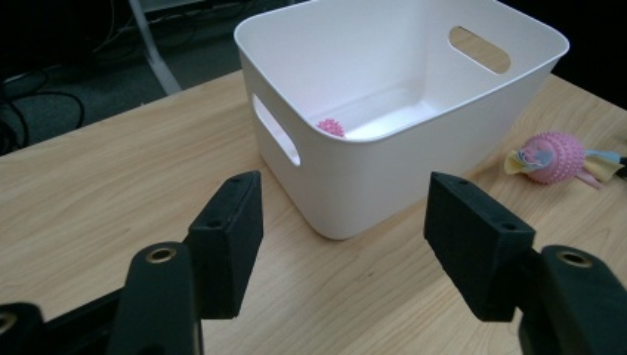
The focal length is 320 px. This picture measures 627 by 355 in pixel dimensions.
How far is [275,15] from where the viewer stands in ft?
0.963

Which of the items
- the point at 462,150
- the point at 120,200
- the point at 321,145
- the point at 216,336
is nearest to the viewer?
the point at 321,145

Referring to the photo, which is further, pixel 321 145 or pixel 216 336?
pixel 216 336

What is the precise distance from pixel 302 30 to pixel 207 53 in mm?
1562

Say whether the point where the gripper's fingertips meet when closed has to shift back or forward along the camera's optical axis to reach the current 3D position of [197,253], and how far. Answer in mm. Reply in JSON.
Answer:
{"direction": "back", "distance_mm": 42}

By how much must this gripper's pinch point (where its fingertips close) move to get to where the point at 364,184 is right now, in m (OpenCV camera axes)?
(0.027, -0.003, 0.121)

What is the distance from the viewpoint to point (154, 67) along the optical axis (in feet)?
5.004

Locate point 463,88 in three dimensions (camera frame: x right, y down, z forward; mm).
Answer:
(180, -108, 384)

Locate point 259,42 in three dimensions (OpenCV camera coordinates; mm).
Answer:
(-51, -127, 299)

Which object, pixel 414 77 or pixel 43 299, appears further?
pixel 414 77

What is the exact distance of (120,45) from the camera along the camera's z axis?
67.23 inches

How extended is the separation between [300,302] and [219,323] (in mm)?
69

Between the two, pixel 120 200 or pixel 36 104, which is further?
pixel 36 104

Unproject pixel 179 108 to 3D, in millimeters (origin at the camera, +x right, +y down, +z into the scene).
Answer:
(-178, -92, 425)

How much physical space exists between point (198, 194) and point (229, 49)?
1.590 metres

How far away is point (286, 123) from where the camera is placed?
0.751 feet

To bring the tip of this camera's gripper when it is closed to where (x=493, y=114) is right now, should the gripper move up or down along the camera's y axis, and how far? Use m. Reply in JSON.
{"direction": "up", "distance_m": 0.060}

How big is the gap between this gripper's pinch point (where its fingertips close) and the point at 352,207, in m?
0.148

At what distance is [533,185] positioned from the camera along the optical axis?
36.6 centimetres

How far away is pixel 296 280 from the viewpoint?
11.38 inches

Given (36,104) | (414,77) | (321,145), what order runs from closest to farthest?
1. (321,145)
2. (414,77)
3. (36,104)

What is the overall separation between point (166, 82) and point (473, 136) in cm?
147.6

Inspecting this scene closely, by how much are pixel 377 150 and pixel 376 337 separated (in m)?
0.161

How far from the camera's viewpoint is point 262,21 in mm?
289

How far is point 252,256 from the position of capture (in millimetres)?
90

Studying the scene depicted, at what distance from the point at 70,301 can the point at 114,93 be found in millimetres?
1462

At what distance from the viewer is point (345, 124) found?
404 mm
